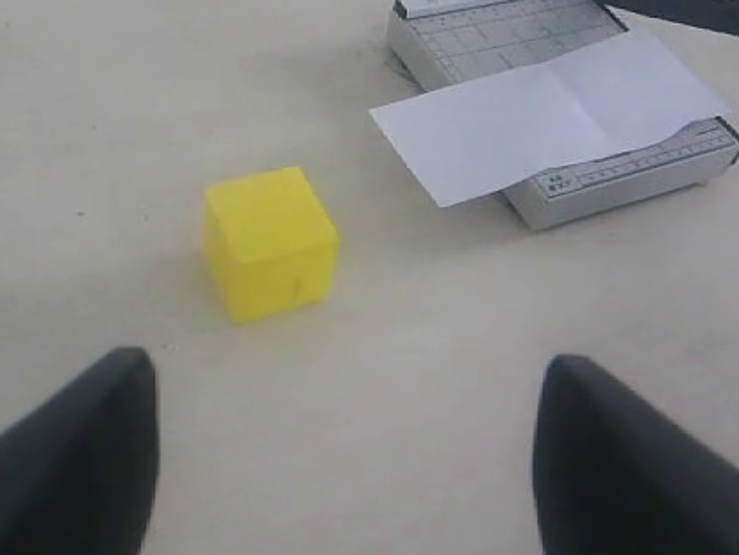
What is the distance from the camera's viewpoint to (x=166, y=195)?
1.855 ft

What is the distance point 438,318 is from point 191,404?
0.160m

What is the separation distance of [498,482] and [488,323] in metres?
0.104

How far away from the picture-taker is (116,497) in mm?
103

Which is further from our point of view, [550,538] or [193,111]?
[193,111]

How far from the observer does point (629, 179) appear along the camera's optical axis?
1.956 ft

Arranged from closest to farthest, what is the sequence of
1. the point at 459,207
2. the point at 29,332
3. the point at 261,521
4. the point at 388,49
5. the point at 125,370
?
the point at 125,370 < the point at 261,521 < the point at 29,332 < the point at 459,207 < the point at 388,49

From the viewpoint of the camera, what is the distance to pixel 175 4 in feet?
2.265

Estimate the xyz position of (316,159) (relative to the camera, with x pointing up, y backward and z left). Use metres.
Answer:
(0.084, -0.607, 0.038)

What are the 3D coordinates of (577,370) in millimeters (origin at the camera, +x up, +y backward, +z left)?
(-12, -113, -27)

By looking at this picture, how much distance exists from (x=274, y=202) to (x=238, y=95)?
6.86 inches

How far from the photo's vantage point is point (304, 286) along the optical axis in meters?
0.512

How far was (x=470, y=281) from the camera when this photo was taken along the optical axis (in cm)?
56.2

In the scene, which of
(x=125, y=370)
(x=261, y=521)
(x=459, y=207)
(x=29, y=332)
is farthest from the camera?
(x=459, y=207)

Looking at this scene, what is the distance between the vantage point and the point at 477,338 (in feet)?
1.759

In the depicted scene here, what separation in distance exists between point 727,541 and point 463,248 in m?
0.506

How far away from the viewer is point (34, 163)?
0.564 m

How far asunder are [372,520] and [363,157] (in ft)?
0.869

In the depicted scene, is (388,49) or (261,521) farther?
(388,49)

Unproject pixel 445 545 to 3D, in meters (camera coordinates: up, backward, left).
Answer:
(-0.136, -0.454, -0.039)

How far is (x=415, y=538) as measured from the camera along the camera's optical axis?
1.488ft

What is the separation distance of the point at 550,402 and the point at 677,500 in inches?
1.35

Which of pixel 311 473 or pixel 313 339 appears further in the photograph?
pixel 313 339
